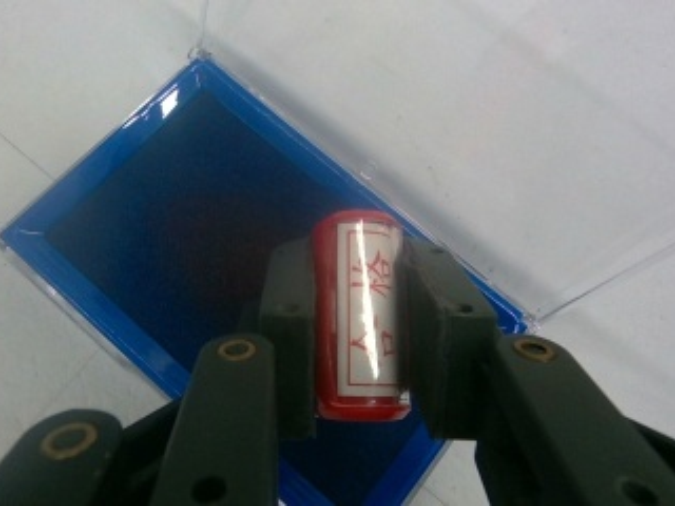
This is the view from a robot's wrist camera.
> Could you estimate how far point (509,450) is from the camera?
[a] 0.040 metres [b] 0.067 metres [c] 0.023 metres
b
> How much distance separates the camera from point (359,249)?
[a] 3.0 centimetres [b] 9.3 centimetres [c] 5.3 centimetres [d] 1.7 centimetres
b
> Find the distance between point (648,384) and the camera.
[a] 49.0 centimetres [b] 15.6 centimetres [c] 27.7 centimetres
b
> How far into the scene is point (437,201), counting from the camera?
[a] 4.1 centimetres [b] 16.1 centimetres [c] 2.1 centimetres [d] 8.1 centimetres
b
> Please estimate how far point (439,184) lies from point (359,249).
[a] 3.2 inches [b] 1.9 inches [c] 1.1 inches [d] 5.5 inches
a
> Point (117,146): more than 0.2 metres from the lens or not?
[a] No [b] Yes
a
